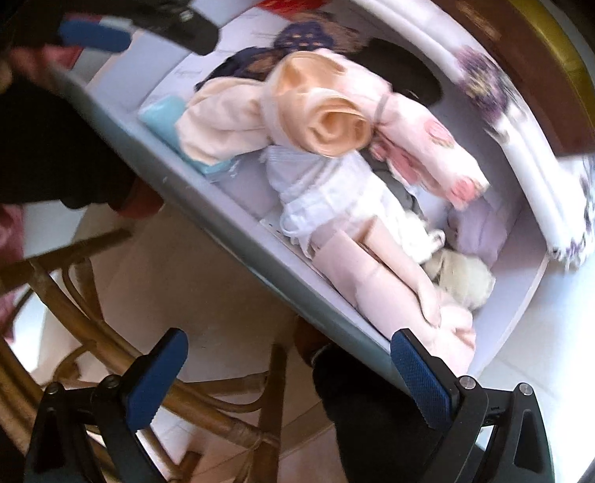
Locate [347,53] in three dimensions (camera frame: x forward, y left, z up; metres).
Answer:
(0.180, -0.050, 0.180)

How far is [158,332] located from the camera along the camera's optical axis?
73.5 centimetres

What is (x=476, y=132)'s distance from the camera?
19.2cm

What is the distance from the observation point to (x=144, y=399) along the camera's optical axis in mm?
56

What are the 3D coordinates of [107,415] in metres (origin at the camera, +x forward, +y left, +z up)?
(0.039, 0.052, -0.048)

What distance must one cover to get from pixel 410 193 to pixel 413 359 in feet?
0.53

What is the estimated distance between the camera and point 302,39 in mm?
166

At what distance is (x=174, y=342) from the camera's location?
85 mm

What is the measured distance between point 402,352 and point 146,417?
102 millimetres

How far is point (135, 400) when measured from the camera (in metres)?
0.05

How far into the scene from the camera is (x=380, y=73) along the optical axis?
0.600ft

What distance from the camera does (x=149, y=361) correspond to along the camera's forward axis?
0.222 ft

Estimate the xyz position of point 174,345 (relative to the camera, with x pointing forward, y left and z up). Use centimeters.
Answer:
(8.4, 4.9, -4.2)

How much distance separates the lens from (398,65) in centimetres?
17.9

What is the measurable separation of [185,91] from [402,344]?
285 mm

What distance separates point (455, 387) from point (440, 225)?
0.19 meters
